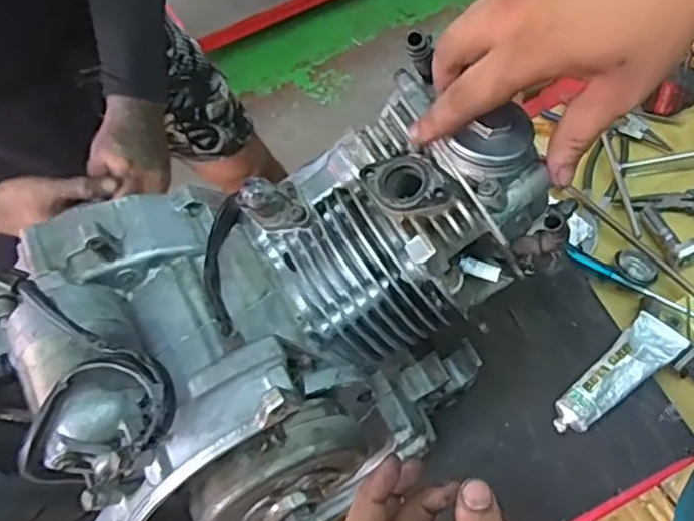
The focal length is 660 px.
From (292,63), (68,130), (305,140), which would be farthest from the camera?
(292,63)

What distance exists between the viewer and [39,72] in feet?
2.73

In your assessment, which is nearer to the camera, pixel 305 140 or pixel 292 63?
pixel 305 140

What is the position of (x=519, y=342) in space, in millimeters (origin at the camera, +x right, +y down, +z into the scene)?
(153, 72, 565)

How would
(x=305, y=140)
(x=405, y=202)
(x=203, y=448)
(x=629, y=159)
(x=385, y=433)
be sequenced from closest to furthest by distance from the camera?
(x=203, y=448), (x=405, y=202), (x=385, y=433), (x=629, y=159), (x=305, y=140)

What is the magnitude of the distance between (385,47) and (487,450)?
160.7 centimetres

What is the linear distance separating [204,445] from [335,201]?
0.548 ft

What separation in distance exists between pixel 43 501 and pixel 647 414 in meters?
0.43

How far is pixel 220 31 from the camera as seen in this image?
187.4 centimetres

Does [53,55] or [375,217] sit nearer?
[375,217]

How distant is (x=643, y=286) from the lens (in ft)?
2.33

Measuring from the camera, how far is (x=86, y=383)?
0.35 metres

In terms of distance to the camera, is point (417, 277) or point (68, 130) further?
point (68, 130)

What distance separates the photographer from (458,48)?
1.115ft

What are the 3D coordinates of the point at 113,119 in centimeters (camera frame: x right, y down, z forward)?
(-24.6, -15.1, 74.9)

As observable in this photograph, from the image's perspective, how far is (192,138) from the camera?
1.05 meters

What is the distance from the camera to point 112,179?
0.71 m

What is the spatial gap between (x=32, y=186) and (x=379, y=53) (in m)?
1.40

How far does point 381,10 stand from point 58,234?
1733 millimetres

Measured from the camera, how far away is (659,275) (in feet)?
2.34

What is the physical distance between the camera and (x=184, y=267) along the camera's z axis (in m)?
0.42

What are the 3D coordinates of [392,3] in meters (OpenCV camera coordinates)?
(0.140, -0.766, 1.966)

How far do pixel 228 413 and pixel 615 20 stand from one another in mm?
257
